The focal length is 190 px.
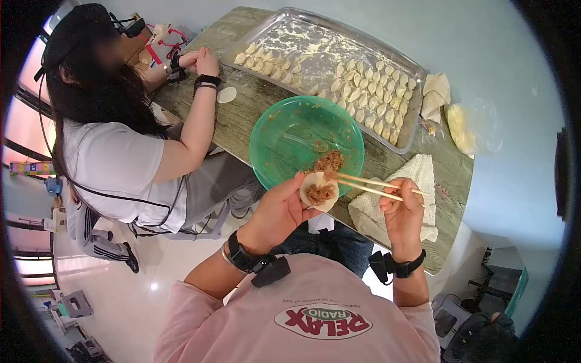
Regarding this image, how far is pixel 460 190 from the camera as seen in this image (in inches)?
16.31

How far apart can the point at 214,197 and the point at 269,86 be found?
0.42m

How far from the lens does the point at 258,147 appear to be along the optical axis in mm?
386

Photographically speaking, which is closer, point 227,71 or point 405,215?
point 405,215

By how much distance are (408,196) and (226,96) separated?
50.2cm

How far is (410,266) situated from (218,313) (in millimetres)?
321

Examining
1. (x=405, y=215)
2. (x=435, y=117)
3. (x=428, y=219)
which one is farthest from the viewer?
(x=435, y=117)

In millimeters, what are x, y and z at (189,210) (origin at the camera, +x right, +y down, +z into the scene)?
(-330, 122, 563)

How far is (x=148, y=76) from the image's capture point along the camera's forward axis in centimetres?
46.8

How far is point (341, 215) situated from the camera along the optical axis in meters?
0.41

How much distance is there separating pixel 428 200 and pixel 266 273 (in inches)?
18.07

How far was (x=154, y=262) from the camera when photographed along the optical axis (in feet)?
3.43

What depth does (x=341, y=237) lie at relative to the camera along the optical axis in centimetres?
57.5

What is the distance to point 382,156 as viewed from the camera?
43.4 cm

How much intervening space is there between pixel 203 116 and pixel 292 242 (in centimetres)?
40.2

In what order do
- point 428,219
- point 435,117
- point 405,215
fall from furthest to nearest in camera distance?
point 435,117 > point 428,219 > point 405,215

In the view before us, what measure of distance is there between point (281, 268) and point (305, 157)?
26.9 centimetres

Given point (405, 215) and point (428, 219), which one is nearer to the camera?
point (405, 215)

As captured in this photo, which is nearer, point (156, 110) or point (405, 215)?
point (405, 215)

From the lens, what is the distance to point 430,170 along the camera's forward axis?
0.42 metres

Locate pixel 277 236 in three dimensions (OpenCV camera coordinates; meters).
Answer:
(-0.014, 0.092, 0.265)

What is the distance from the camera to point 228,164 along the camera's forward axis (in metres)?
0.64

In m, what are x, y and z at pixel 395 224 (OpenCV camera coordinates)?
(0.189, 0.087, 0.275)
